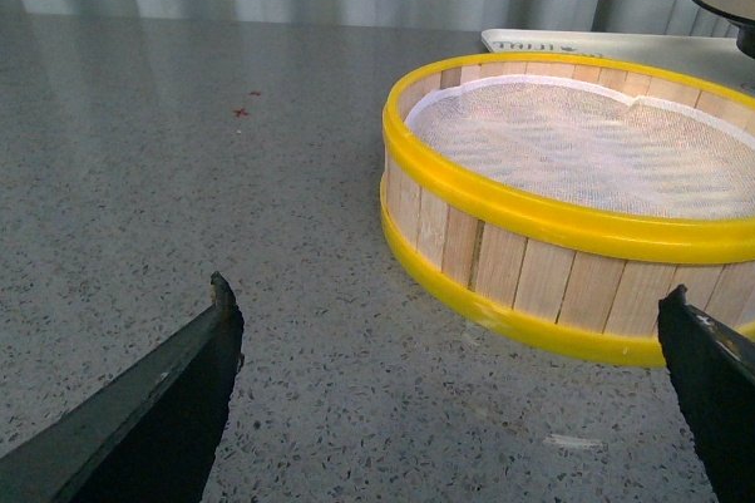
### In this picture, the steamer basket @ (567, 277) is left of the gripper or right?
right

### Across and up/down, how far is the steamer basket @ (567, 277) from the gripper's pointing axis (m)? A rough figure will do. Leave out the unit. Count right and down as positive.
[0.05, 0.05]

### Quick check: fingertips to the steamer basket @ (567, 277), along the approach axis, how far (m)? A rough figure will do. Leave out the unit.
0.07

